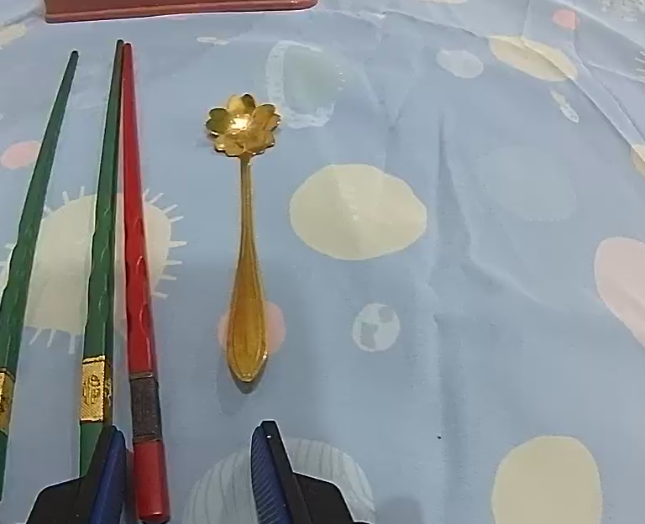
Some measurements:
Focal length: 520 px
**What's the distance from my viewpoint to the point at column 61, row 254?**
Measured from the camera, the point at column 61, row 254 is 16.1cm away.

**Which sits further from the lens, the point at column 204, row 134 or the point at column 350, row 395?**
Of the point at column 350, row 395 and the point at column 204, row 134, the one with the larger depth is the point at column 204, row 134.

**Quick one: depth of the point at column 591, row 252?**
Measured from the camera, the point at column 591, row 252 is 16.9cm away.

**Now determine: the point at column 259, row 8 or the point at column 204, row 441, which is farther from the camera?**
Looking at the point at column 259, row 8 and the point at column 204, row 441, the one further back is the point at column 259, row 8.

